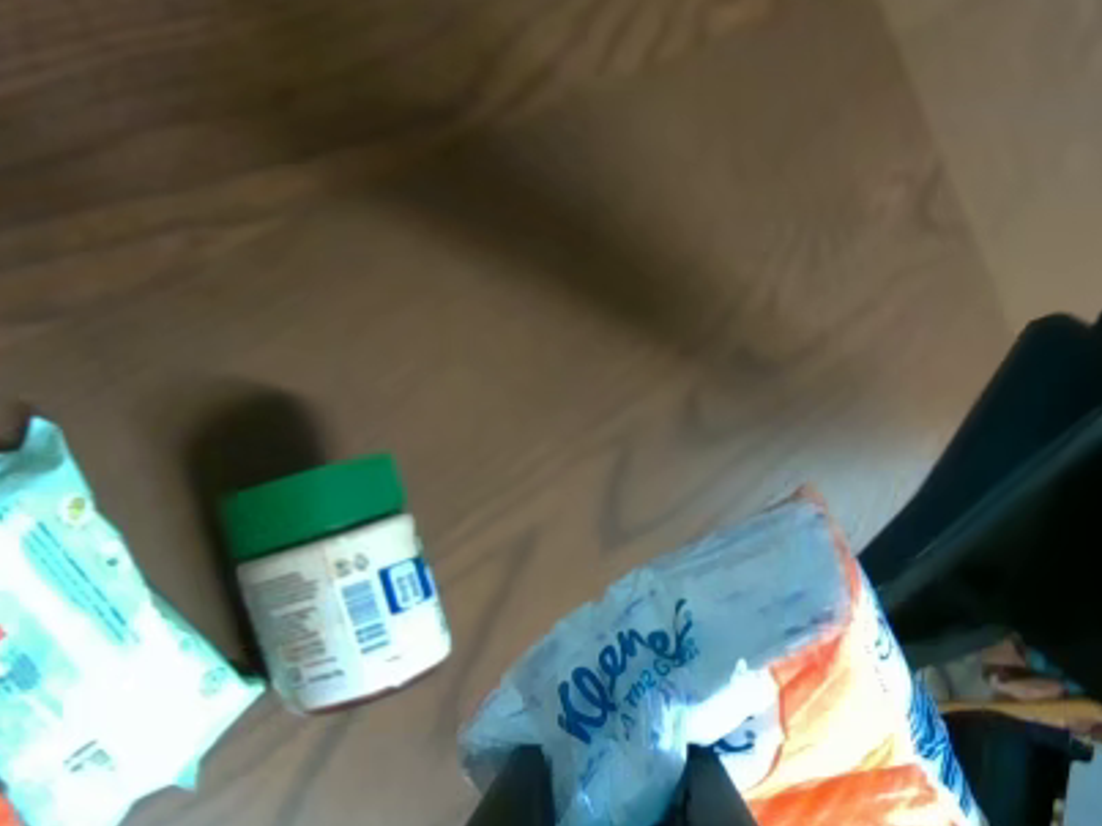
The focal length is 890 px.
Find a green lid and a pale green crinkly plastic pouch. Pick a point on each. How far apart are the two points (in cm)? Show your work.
Green lid: pixel (304, 507), depth ≈ 30.5 cm
Pale green crinkly plastic pouch: pixel (56, 668), depth ≈ 27.9 cm
Difference across the image ≈ 8.7 cm
Depth difference = 30.5 - 27.9 = 2.6 cm
Total distance = sqrt(difference across the image^2 + depth difference^2) = sqrt(8.7^2 + 2.6^2) = 9.1 cm
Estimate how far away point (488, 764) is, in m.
0.089
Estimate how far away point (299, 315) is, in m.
0.380
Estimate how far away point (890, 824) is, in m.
0.100
